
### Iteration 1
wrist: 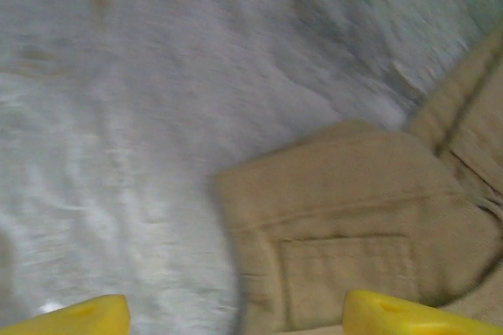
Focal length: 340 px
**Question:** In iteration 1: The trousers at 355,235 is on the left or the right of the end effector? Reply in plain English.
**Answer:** Pretty sure it's right.


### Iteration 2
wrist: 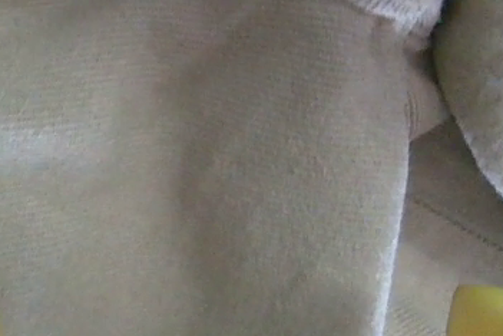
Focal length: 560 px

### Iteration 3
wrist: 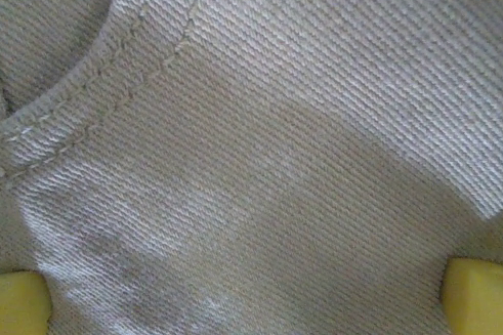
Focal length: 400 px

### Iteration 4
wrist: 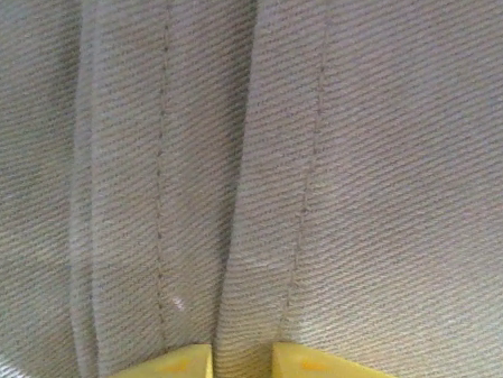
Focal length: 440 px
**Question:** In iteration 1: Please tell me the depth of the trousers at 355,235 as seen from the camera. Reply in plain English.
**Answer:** 7 inches or so.

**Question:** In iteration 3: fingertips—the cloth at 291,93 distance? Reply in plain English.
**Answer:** The fingertips are 2 inches from the cloth at 291,93.

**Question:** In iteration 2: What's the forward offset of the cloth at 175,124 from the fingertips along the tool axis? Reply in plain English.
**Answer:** About 1 inch along the axis.

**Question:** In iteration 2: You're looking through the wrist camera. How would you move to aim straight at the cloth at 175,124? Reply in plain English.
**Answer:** Jog 0 inches left and 1 inch up.

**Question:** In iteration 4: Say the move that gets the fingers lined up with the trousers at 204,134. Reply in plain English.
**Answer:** Slide 0 inches left and 2 inches up.

